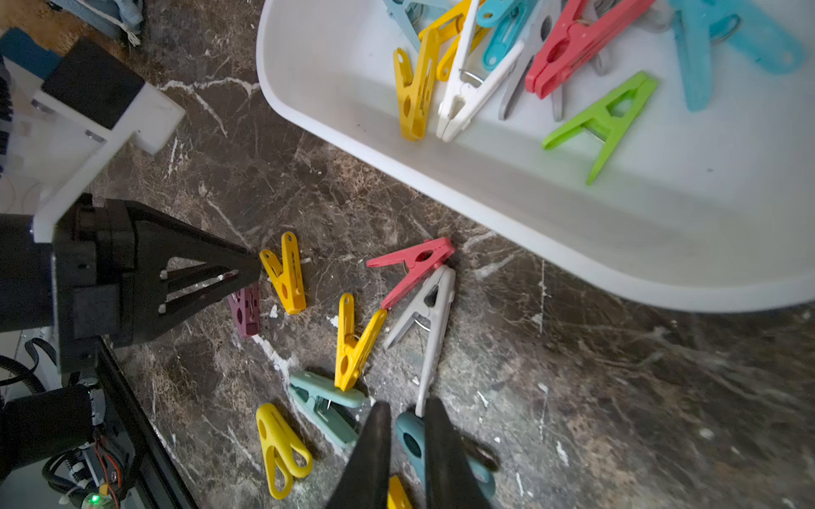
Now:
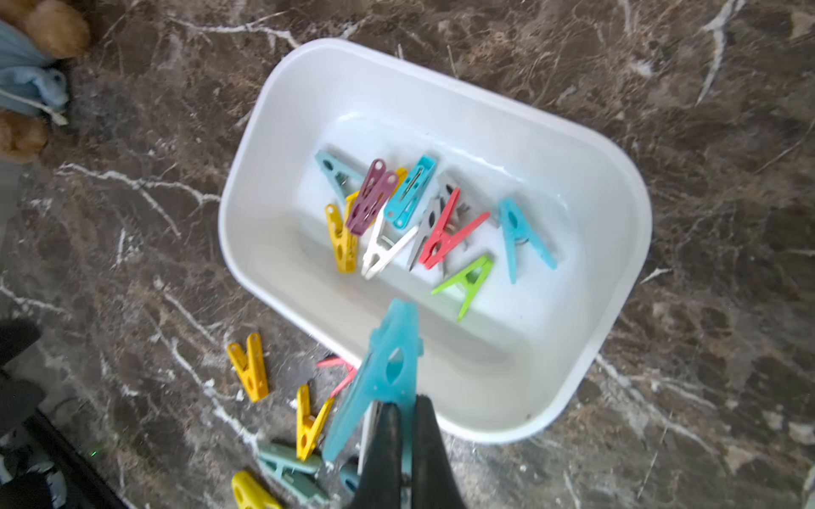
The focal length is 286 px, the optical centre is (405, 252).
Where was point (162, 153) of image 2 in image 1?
[217, 50]
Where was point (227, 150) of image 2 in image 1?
hidden
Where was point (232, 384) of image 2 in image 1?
[266, 298]
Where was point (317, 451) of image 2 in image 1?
[361, 384]
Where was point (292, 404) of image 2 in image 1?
[333, 321]
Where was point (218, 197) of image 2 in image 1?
hidden
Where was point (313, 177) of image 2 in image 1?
[377, 29]
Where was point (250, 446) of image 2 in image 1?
[280, 373]
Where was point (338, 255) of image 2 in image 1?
[404, 111]
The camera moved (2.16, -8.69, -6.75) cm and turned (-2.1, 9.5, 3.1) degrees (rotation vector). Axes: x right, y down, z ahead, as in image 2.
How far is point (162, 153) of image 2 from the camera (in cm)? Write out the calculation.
Same point in image 1: (217, 50)
Lens distortion: small, but non-square pixels can throw off triangulation
Depth ≈ 31.1 cm
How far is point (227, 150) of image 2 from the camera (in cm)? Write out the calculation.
Same point in image 1: hidden, so can't triangulate
Depth ≈ 28.6 cm
